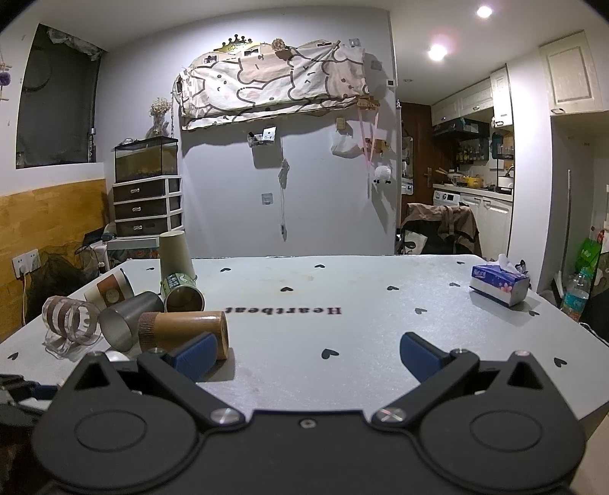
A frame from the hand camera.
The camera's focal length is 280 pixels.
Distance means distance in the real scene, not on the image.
Prompt: How far off is the spot at 153,239 from the spot at 271,200?
Response: 622 millimeters.

Prompt: From the camera's viewpoint, is the spot at 251,121 closer in than the spot at 383,266? (yes/no)
Response: No.

Prompt: Find the real distance, not the image one, between the spot at 383,266 and the spot at 522,277.
Response: 376 millimeters.

Prompt: The spot at 153,239 — depth?
Response: 1168 millimeters.

Prompt: From the spot at 251,121, how far is the spot at 537,147?
Response: 1816 millimeters.

Prompt: For this image, determine the depth of the spot at 537,147.
Response: 1321 millimeters.

Prompt: Quick one: depth of the spot at 522,277?
Response: 482 millimeters.

